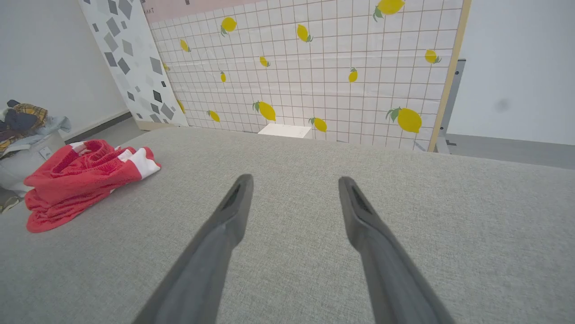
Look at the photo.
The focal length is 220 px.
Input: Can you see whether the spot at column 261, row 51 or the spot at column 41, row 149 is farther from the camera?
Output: spot at column 41, row 149
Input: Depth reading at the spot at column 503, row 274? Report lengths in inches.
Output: 6.8
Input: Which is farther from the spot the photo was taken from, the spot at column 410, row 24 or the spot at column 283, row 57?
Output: spot at column 283, row 57
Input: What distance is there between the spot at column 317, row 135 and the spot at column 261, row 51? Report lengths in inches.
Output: 15.9
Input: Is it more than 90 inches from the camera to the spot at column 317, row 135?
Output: no
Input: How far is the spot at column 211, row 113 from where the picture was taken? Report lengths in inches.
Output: 46.1
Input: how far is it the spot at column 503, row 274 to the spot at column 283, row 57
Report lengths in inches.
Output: 33.3
